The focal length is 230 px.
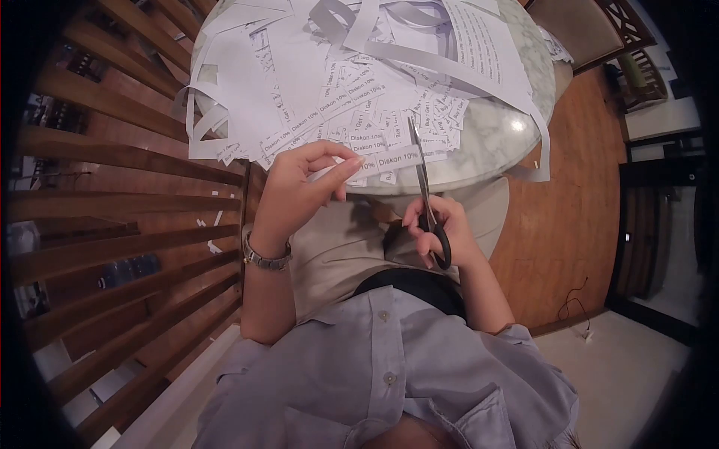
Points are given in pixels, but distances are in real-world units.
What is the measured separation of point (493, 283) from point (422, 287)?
10.7 centimetres

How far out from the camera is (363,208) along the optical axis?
0.41m

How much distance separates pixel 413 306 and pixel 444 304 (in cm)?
6.5

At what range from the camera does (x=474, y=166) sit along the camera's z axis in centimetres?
25.3

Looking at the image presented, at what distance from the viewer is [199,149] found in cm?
26.2

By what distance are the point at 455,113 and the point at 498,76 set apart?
96 mm

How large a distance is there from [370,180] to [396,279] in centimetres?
14.6

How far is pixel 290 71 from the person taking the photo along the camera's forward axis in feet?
0.78

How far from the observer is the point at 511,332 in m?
0.24

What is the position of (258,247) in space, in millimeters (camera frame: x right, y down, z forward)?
(-90, 23, 188)

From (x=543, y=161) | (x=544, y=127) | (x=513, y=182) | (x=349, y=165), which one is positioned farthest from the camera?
(x=513, y=182)

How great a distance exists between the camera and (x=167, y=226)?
1.03m

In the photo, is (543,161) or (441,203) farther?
(543,161)

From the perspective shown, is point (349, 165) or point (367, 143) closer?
point (349, 165)

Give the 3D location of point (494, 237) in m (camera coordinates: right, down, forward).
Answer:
(0.244, 0.028, 0.371)

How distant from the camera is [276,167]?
0.18 meters

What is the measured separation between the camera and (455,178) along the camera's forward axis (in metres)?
0.26

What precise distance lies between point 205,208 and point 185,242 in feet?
2.02

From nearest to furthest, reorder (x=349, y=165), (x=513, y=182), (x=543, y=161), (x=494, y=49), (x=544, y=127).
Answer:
1. (x=349, y=165)
2. (x=494, y=49)
3. (x=544, y=127)
4. (x=543, y=161)
5. (x=513, y=182)

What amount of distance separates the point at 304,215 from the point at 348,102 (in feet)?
0.49

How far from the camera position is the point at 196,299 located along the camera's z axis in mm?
588

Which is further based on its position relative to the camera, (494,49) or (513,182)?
(513,182)

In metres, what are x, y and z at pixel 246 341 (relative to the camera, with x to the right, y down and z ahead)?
(-0.139, 0.146, 0.229)
